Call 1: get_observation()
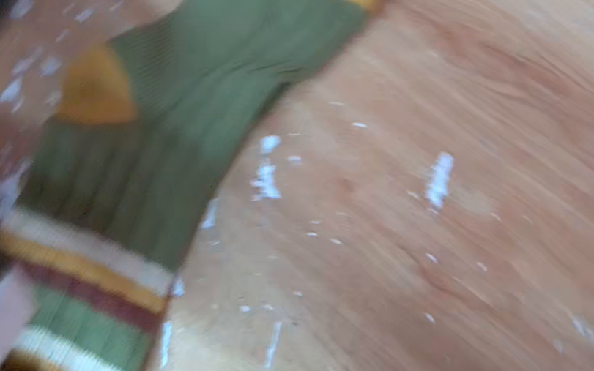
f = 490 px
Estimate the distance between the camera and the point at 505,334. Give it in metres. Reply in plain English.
Around 0.241 metres.

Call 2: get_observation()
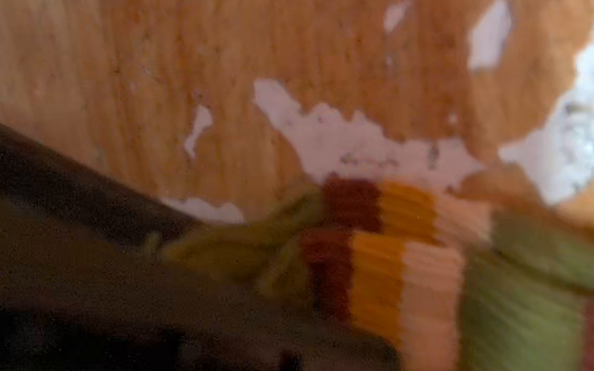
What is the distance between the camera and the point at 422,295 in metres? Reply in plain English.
It's about 0.077 metres away.

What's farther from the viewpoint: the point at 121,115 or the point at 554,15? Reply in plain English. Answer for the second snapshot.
The point at 121,115.

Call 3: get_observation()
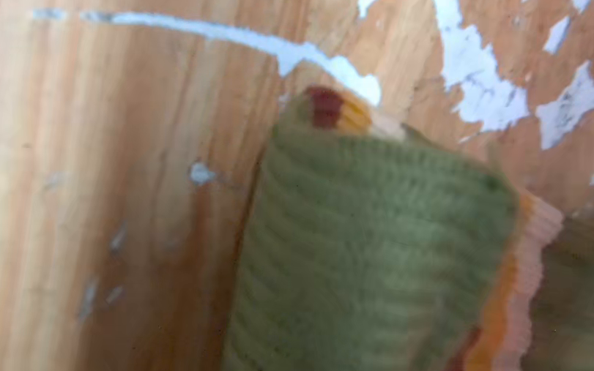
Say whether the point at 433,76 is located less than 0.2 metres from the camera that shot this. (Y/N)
Y

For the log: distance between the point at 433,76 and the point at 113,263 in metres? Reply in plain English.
roughly 0.070 metres

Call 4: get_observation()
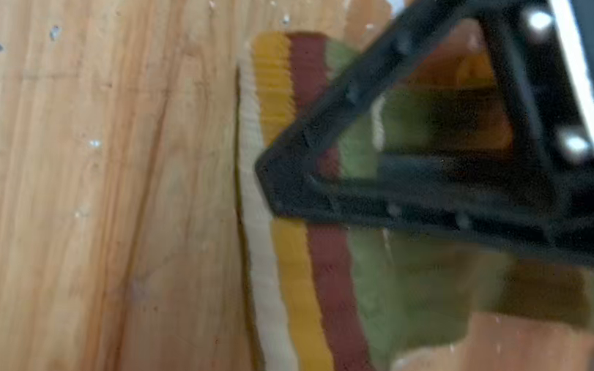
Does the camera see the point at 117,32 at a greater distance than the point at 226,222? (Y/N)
N

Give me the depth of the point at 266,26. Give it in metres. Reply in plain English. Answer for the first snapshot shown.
Approximately 0.273 metres.

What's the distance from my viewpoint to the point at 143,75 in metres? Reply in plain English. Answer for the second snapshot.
Estimated at 0.093 metres.

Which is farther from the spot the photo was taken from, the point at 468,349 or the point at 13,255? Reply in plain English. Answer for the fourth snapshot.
The point at 468,349 is farther.

